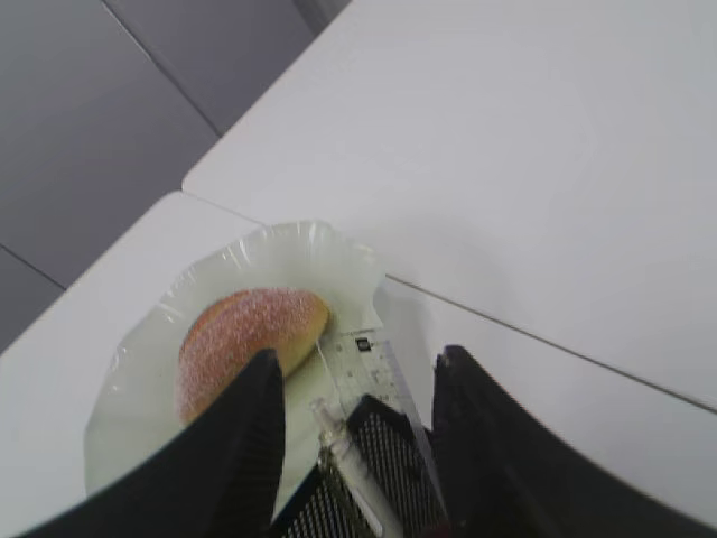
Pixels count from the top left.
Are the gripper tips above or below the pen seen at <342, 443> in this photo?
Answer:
above
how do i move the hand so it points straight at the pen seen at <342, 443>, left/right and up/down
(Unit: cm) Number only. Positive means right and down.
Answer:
-0.4, 6.8
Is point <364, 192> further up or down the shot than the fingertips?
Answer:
up
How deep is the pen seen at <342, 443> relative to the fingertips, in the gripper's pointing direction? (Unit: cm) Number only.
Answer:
4.7
